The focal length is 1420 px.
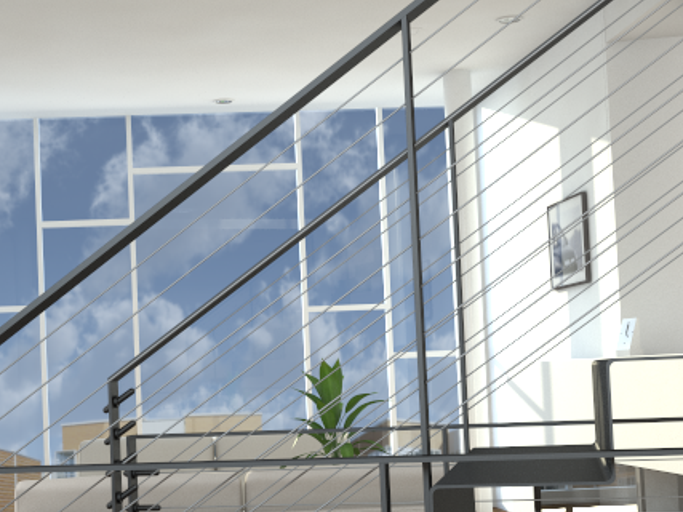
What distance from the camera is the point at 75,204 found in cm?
832

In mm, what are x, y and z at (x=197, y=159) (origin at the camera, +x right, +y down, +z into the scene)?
(-861, -577, 8437)

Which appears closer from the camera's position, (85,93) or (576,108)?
(576,108)

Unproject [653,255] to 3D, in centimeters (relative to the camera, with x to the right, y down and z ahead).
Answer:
(132, 0, 614)

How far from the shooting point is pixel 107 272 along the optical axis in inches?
327

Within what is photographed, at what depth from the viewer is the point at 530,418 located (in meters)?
6.43

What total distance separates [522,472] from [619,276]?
412 centimetres

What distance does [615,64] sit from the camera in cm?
622

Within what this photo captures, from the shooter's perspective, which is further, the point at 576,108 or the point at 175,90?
the point at 175,90

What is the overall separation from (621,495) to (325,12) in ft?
7.98

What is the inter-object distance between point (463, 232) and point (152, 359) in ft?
6.72

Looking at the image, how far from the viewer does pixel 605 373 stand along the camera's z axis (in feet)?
6.55

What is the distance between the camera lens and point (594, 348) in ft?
21.3

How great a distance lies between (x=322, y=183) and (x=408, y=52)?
6.51 metres

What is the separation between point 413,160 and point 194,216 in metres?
6.47

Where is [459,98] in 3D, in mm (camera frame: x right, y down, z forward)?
(619, -830, 7586)

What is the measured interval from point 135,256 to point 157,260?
5.3 inches

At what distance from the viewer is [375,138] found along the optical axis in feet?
28.2

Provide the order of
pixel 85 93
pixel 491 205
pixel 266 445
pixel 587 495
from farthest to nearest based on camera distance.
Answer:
pixel 491 205 > pixel 85 93 > pixel 266 445 > pixel 587 495

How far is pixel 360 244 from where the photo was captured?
8522mm

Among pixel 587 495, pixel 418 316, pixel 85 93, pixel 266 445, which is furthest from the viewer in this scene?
pixel 85 93

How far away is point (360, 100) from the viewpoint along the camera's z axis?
27.2ft

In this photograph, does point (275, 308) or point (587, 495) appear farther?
point (275, 308)
